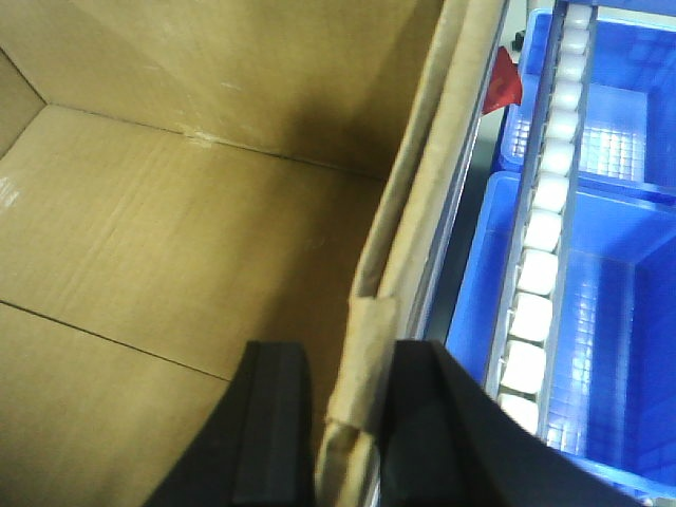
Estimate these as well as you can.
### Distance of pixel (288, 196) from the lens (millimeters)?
The estimated depth of pixel (288, 196) from the camera is 341 mm.

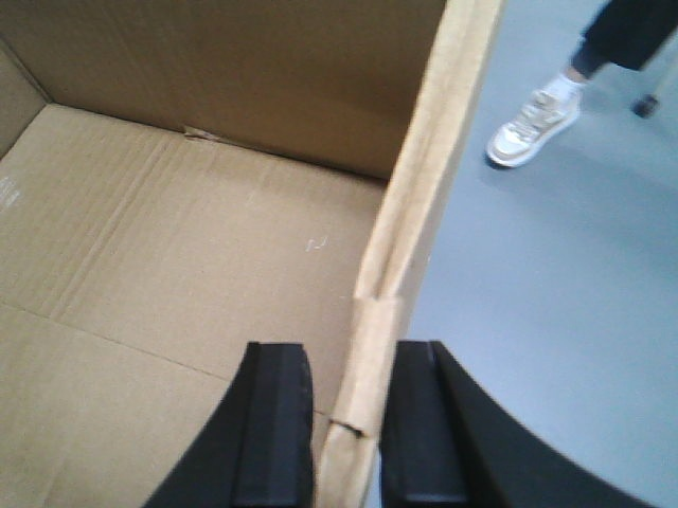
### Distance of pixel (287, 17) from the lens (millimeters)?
The estimated depth of pixel (287, 17) from the camera is 238 mm.

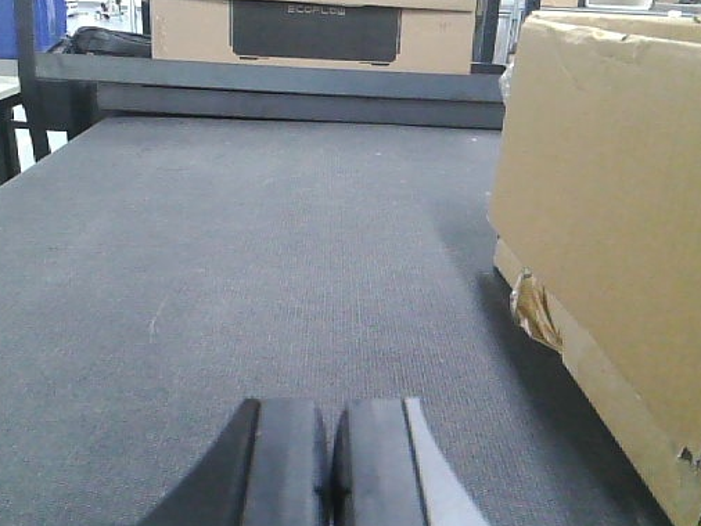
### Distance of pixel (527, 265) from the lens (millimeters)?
The estimated depth of pixel (527, 265) from the camera is 466 mm.

